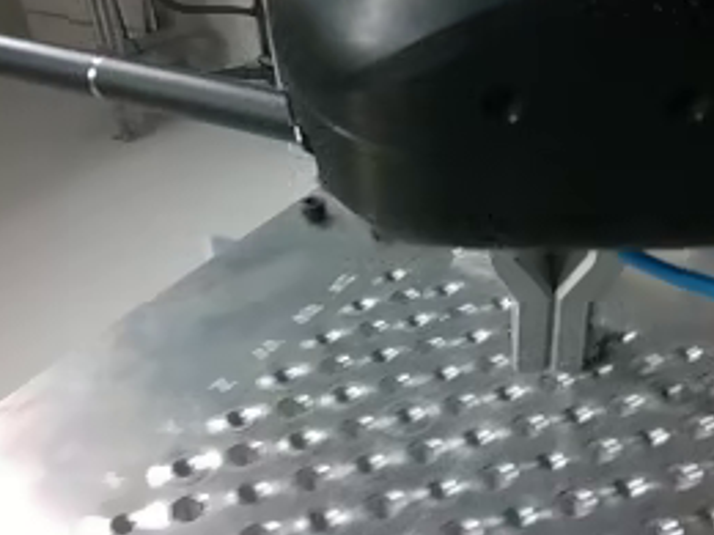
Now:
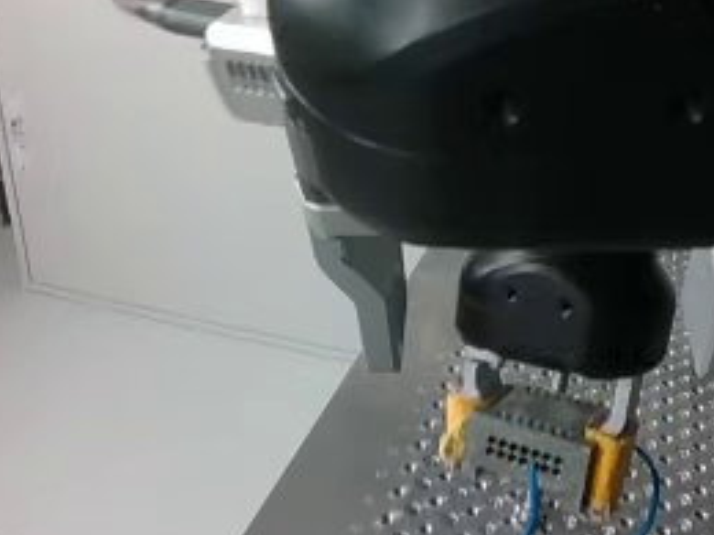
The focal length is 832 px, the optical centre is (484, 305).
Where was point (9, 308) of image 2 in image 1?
[277, 167]
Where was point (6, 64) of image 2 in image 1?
out of view
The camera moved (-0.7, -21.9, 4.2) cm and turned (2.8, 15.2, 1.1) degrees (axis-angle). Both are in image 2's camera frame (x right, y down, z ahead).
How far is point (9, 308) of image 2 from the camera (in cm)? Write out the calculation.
Match in image 1: (277, 167)
Lens distortion: small
With the camera's turn undone = (277, 167) rotated by (-2.8, -15.2, -1.1) degrees = (20, 202)
Disparity in y = 202 - 308 = -106 px
Pixels from centre = 202 - 305 = -103 px
Depth = (focal length * move down - pixels from centre * move ahead) / disparity = (832 * (-21.9) - (-103) * 4.2) / (-106) = (-18220.8 - (-432.6)) / (-106) = -17788.2 / (-106) = 167.8 cm
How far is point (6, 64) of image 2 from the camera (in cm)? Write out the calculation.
Match in image 1: out of view, so can't triangulate
Depth by eye: about 148.6 cm
